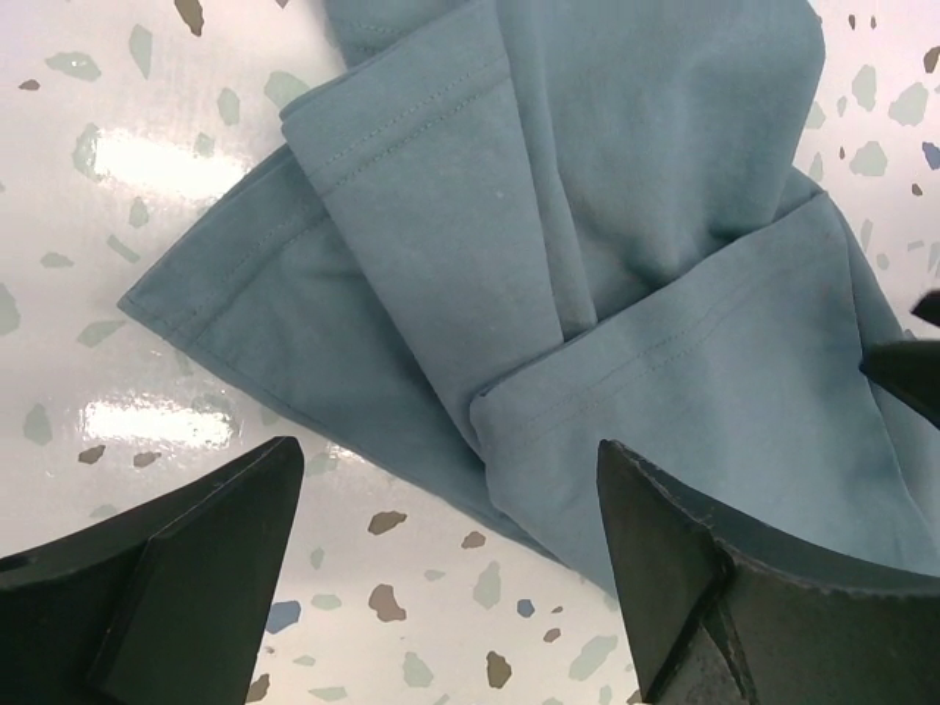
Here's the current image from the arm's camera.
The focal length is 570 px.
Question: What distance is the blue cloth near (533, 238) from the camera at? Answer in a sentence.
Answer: The camera sees the blue cloth at a depth of 19.3 cm.

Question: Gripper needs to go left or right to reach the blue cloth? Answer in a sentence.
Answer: The side of the gripper that the blue cloth is on is the right.

